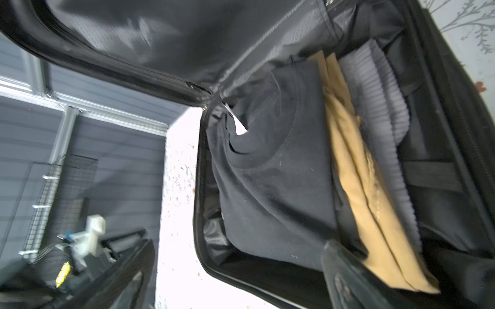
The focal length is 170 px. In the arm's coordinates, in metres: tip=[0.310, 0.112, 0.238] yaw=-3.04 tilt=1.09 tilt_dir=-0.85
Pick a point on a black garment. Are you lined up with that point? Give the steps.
Black garment: at (272, 171)
Spot straight below the gripper: (328, 233)
Error right in the image ≈ -0.051 m
Error up in the image ≈ 0.066 m
Image right, in the arm's axes = (cos(yaw), sin(yaw)) = (cos(-3.04), sin(-3.04)) = (-0.995, -0.101)
Image up, in the arm's axes = (-sin(yaw), cos(yaw)) = (0.101, -0.995)
Move = error right × image right + error up × image up = -0.051 × (-0.995, -0.101) + 0.066 × (0.101, -0.995) = (0.057, -0.061) m
Goal = tip + move = (0.310, 0.112) + (0.057, -0.061) = (0.367, 0.051) m
Distance to move = √(0.057² + (-0.061)²) = 0.083 m
Lined up (within 0.02 m)? 0.083 ≥ 0.02, so no
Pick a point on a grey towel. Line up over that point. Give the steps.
Grey towel: at (379, 102)
Spot straight below the gripper: (328, 233)
Error right in the image ≈ 0.065 m
Error up in the image ≈ 0.121 m
Image right, in the arm's axes = (cos(yaw), sin(yaw)) = (cos(-3.04), sin(-3.04)) = (-0.995, -0.101)
Image up, in the arm's axes = (-sin(yaw), cos(yaw)) = (0.101, -0.995)
Move = error right × image right + error up × image up = 0.065 × (-0.995, -0.101) + 0.121 × (0.101, -0.995) = (-0.052, -0.127) m
Goal = tip + move = (0.310, 0.112) + (-0.052, -0.127) = (0.258, -0.015) m
Distance to move = √((-0.052)² + (-0.127)²) = 0.137 m
Lined up before the move (within 0.02 m)? 0.137 ≥ 0.02, so no
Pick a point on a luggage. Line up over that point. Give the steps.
Luggage: at (196, 60)
Spot straight below the gripper: (328, 233)
Error right in the image ≈ -0.154 m
Error up in the image ≈ 0.266 m
Image right, in the arm's axes = (cos(yaw), sin(yaw)) = (cos(-3.04), sin(-3.04)) = (-0.995, -0.101)
Image up, in the arm's axes = (-sin(yaw), cos(yaw)) = (0.101, -0.995)
Move = error right × image right + error up × image up = -0.154 × (-0.995, -0.101) + 0.266 × (0.101, -0.995) = (0.180, -0.249) m
Goal = tip + move = (0.310, 0.112) + (0.180, -0.249) = (0.490, -0.137) m
Distance to move = √(0.180² + (-0.249)²) = 0.307 m
Lined up before the move (within 0.02 m)? 0.307 ≥ 0.02, so no
